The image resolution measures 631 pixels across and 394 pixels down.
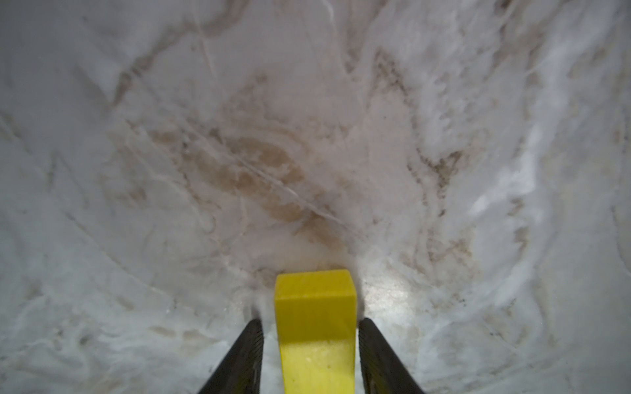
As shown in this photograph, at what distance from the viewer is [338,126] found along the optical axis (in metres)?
0.071

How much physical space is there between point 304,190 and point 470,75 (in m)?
0.062

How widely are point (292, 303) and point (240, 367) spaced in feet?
0.076

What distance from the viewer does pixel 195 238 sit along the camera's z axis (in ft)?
0.264

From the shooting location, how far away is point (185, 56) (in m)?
0.063

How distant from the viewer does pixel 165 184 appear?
0.243 ft

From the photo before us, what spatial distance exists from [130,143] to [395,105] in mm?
84

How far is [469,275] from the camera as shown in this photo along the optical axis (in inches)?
3.59

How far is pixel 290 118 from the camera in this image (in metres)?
0.069

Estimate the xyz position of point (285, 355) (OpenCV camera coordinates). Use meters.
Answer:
(-0.009, 0.052, 0.081)

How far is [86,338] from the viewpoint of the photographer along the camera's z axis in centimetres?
9.2

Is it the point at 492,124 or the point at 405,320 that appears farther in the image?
the point at 405,320

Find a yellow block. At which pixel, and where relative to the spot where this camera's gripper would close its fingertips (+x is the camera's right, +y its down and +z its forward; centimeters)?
(314,296), offset (0.1, -2.1, -2.0)

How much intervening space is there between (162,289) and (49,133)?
0.195 ft

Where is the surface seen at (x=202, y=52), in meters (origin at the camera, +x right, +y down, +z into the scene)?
(-0.031, -0.041, 0.063)

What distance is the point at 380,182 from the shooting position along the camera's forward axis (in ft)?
0.253

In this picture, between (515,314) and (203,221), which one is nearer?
(203,221)
